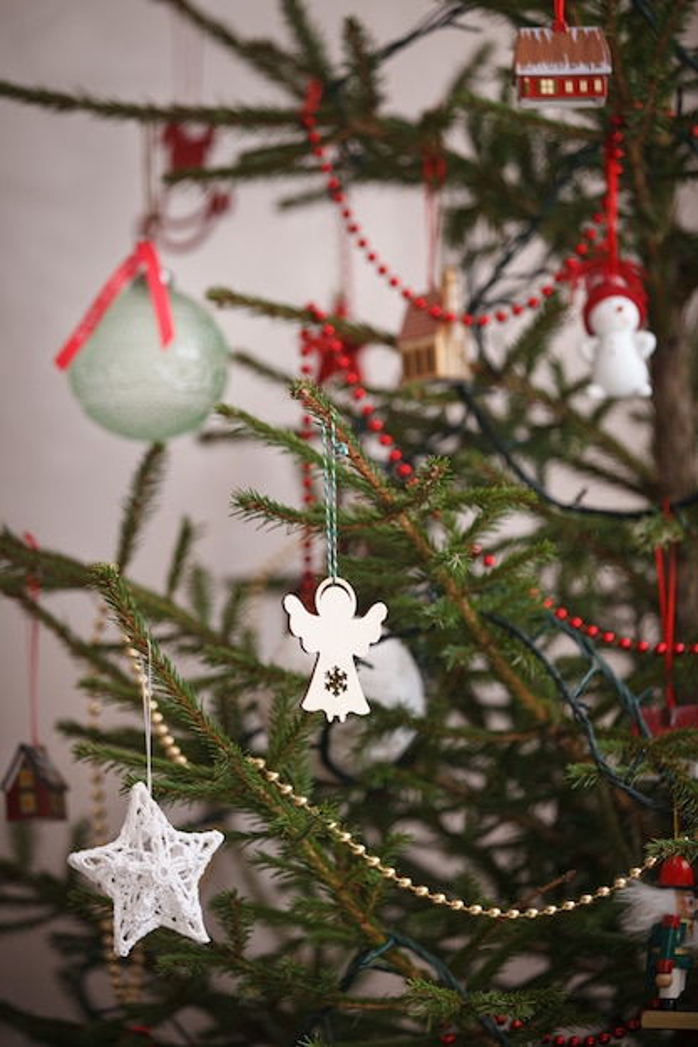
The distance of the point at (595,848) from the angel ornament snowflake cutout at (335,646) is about 36.0 centimetres.
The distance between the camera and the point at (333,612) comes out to 93.4 centimetres.
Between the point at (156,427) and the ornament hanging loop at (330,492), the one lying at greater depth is the point at (156,427).
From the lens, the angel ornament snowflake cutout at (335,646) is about 93.1 centimetres away.
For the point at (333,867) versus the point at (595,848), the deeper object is the point at (595,848).
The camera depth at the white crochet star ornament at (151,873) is 92.5 centimetres.
